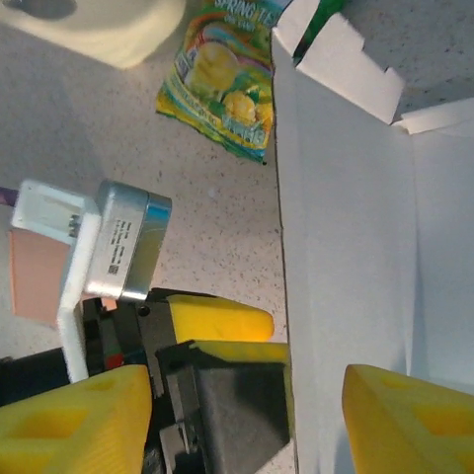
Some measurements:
How far ahead, along the approach direction, is the snack bag at (215, 89) from the gripper fingers?
1) 105.9 centimeters
2) 25.7 centimeters
3) 52.2 centimeters
-> 2) 25.7 centimeters
In the end effector's frame, what's the up/down move from the current aim to the snack bag at (215, 89)?
1) up by 4.5 centimeters
2) down by 4.5 centimeters
-> 1) up by 4.5 centimeters
How far does the paper box at (420, 217) sit to either side of the jaws?
1) right by 12.4 centimeters
2) left by 12.4 centimeters
-> 1) right by 12.4 centimeters
The snack bag at (215, 89), left of the hand or right of it?
1) right
2) left
-> 2) left
find the forward offset of the paper box at (420, 217) from the fingertips along the approach axis
1) 18.3 centimeters
2) 29.9 centimeters
-> 1) 18.3 centimeters
